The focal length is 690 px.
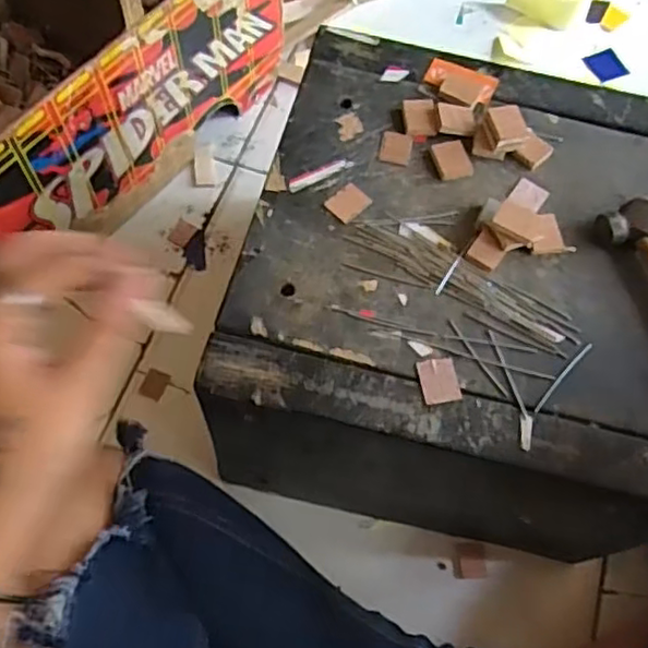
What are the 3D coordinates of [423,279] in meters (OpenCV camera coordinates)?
(0.056, -0.025, 0.389)

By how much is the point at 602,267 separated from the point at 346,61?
0.211 m

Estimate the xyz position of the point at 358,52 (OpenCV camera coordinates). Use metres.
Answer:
(0.023, -0.180, 0.461)

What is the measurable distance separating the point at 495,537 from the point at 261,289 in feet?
0.900

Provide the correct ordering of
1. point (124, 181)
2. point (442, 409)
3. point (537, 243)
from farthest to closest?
point (124, 181) → point (537, 243) → point (442, 409)

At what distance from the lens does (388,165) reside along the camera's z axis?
0.424m

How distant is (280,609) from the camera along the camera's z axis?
40.8 cm

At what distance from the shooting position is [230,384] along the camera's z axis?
357mm

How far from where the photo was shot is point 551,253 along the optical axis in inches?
15.75

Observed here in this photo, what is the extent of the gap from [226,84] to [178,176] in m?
0.096

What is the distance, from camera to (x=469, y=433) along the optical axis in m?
0.353

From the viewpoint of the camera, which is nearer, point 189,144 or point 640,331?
point 640,331

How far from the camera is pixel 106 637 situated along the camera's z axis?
350mm

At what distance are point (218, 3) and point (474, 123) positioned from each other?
10.43 inches

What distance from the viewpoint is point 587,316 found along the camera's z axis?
1.266ft

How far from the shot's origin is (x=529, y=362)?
1.217 feet

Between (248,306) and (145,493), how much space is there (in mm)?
126

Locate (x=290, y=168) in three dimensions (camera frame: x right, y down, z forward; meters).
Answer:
(-0.020, -0.094, 0.418)

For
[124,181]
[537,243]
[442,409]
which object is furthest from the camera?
[124,181]

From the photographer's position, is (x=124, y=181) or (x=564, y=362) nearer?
(x=564, y=362)

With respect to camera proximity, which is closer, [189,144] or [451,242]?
[451,242]

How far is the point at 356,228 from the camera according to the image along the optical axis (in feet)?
1.319

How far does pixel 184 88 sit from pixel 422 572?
440 millimetres
